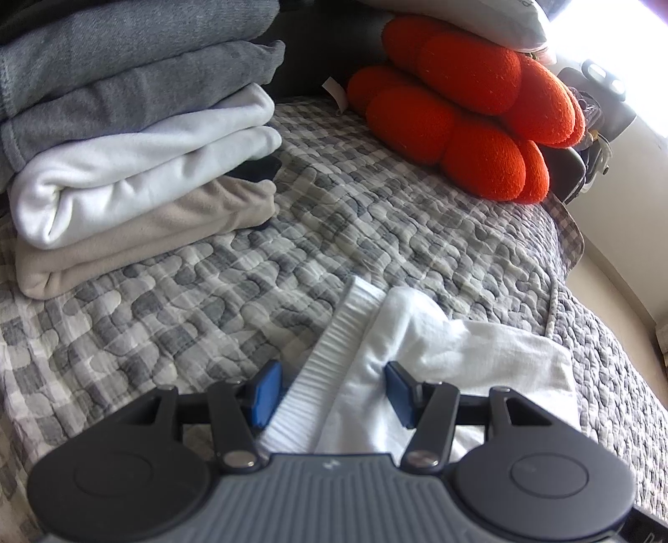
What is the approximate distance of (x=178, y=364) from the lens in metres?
0.145

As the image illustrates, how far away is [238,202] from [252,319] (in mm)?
75

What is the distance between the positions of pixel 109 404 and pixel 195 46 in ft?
0.618

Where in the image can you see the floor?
(618, 301)

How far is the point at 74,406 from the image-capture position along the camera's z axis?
4.30 inches

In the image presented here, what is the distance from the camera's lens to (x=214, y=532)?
0.131ft

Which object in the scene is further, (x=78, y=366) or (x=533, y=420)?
(x=78, y=366)

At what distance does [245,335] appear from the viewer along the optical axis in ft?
0.554

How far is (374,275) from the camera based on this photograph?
0.737 feet

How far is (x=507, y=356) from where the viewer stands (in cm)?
15.1

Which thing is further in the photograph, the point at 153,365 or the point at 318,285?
the point at 318,285

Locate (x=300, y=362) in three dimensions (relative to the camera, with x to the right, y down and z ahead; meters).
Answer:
(-0.016, 0.038, 0.168)

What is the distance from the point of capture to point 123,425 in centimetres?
6.6

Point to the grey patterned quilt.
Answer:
[292,259]

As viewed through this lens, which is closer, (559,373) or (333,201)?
(559,373)

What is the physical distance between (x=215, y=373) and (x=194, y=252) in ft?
0.298

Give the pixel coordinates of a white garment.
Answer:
(451,347)

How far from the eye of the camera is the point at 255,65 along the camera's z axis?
0.476 feet

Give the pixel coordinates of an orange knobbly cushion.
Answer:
[468,113]

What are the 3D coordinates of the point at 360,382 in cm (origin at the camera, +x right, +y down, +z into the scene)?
(1.3, 3.9, 13.4)

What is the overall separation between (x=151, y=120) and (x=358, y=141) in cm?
28.9
